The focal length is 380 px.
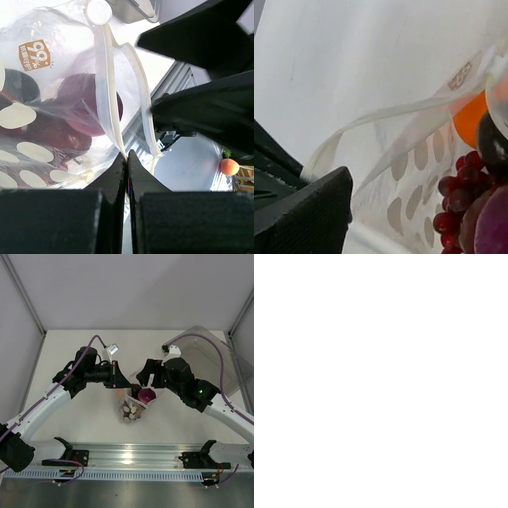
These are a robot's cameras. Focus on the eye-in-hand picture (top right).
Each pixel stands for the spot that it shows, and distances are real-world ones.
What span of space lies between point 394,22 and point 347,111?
0.142 m

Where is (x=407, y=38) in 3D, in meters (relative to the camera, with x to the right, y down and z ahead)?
(0.036, -0.117, 0.519)

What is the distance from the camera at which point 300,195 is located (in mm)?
125

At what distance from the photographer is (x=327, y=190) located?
0.135 m

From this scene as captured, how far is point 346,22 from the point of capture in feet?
1.972

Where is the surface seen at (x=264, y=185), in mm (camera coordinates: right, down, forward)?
(-55, 28, 194)

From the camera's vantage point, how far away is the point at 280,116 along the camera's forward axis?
2.164 feet

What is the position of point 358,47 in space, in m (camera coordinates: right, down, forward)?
(-0.030, -0.114, 0.574)

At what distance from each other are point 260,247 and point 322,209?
0.039 metres

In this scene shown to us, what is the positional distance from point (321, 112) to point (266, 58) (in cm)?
18.3

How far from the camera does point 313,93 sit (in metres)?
0.618

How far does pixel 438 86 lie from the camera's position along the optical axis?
473 mm

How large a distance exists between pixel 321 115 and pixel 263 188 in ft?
1.336

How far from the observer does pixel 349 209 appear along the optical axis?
5.99 inches

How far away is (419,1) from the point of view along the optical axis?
517mm

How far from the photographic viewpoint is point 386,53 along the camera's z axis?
537 mm
